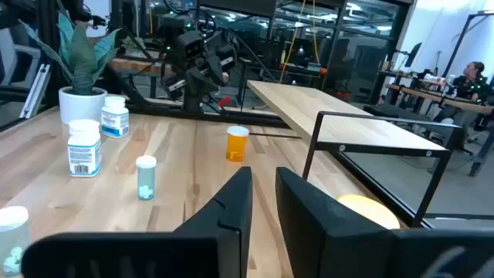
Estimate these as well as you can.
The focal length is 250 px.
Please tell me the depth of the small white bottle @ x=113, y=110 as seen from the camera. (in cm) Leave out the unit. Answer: 53.3
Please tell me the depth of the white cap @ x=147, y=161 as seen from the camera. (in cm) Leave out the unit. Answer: 35.9
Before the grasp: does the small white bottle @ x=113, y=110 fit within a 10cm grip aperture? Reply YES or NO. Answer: YES.
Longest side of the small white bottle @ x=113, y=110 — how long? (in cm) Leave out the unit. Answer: 8.8
